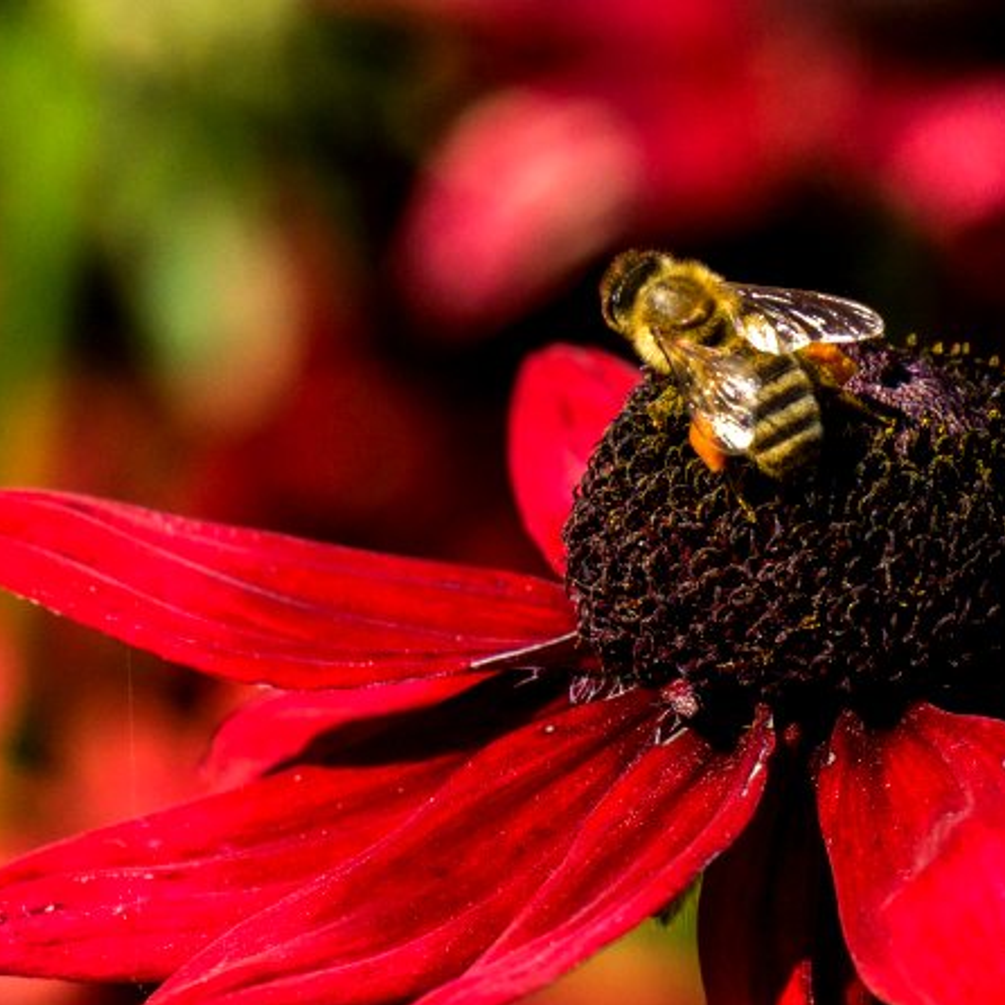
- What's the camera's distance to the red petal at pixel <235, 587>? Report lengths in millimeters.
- The camera is 205 mm from the red petal at pixel <235, 587>.
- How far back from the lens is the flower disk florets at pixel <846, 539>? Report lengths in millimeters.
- The flower disk florets at pixel <846, 539> sits about 193 mm away.
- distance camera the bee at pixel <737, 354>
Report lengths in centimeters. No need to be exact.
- It's 19 cm away.
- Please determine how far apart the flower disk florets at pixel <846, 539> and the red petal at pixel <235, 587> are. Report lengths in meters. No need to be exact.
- Straight line: 0.03 m.
